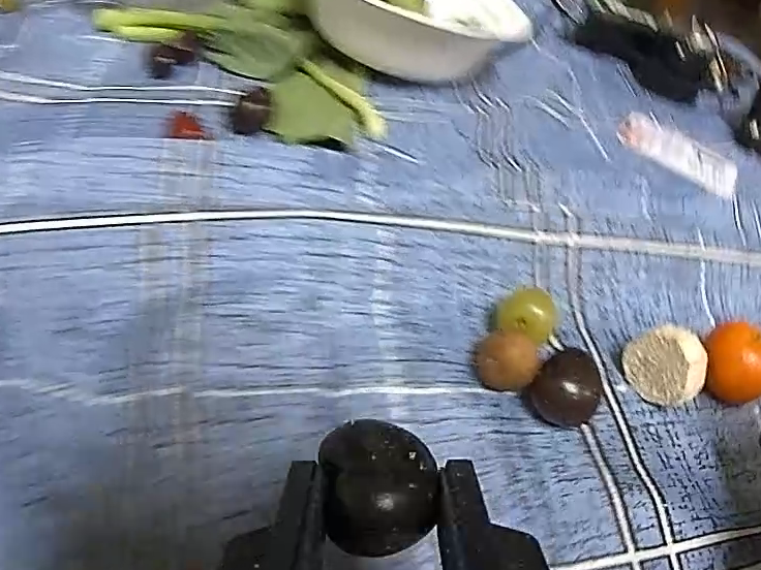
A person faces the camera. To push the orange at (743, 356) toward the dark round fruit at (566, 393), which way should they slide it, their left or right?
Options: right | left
right
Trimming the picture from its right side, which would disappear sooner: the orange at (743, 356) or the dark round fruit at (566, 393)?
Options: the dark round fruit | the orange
the orange
